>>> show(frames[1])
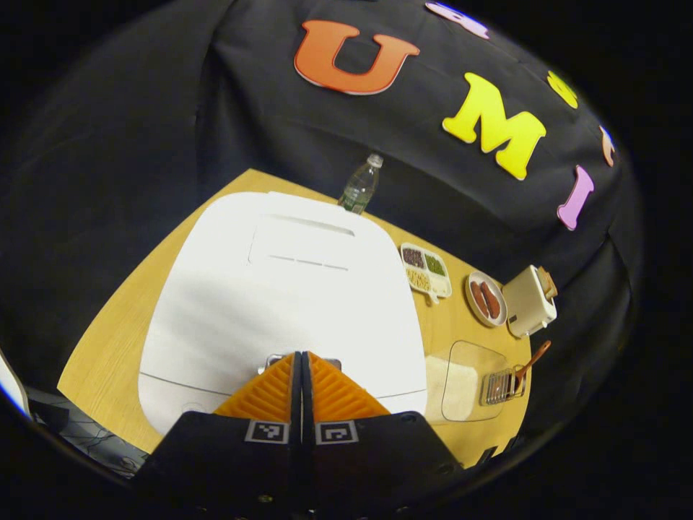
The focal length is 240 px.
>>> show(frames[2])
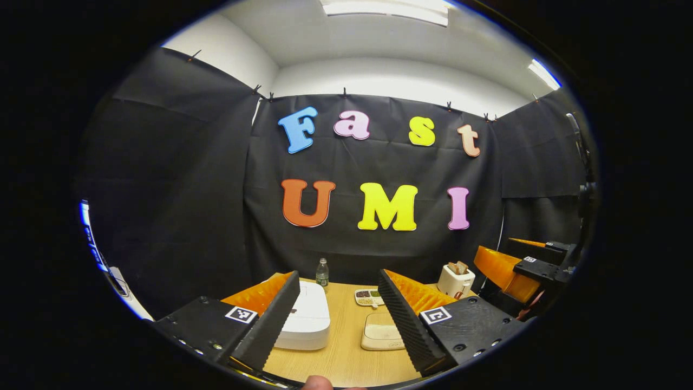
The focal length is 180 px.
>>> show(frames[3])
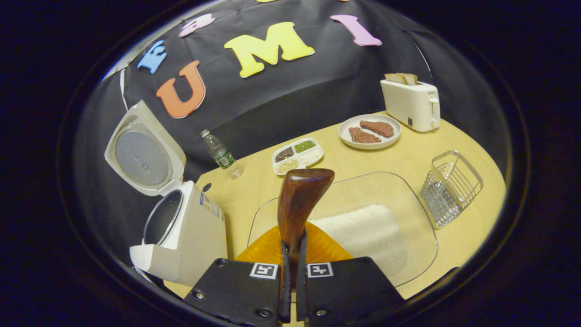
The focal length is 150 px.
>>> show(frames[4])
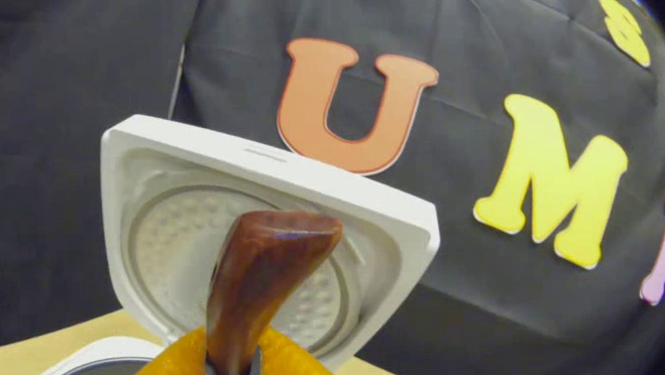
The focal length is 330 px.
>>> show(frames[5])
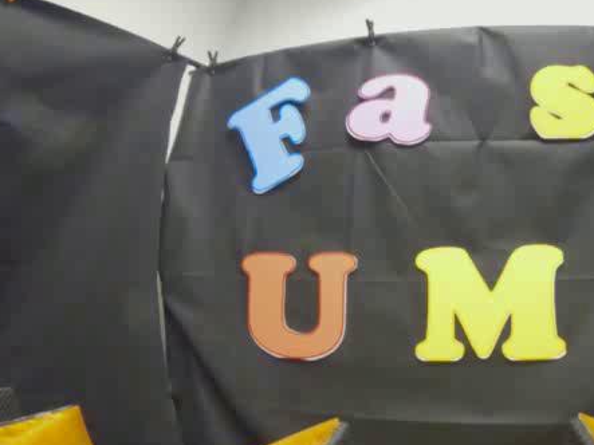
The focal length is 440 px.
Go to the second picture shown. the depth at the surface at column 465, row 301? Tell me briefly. About 2.4 inches.
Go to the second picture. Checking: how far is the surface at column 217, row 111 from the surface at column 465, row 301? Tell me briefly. Best guess: 44.0 inches.
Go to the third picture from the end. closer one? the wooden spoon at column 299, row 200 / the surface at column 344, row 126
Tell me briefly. Looks like the wooden spoon at column 299, row 200.
